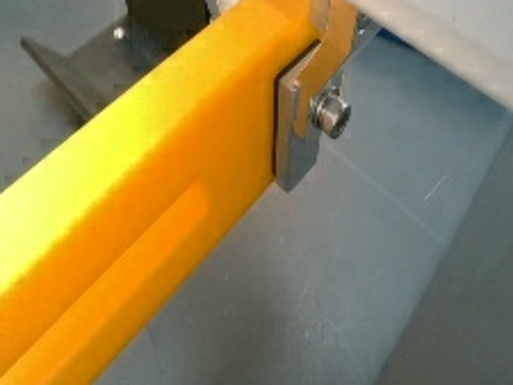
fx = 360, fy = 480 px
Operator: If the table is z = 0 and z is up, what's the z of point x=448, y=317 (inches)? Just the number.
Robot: 1.0
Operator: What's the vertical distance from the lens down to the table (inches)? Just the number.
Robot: 8.5
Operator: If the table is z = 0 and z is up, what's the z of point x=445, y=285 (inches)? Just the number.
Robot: 0.7
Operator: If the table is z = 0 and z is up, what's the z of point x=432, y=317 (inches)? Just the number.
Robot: 0.7
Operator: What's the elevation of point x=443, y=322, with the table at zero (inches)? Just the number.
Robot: 1.0
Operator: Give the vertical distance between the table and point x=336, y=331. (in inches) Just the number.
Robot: 0.0
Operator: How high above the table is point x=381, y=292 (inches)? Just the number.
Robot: 0.0
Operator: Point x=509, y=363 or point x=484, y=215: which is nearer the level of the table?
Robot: point x=484, y=215
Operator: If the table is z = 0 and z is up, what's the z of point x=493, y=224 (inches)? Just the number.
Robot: 1.0
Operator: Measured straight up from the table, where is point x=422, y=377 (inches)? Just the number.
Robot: 1.1
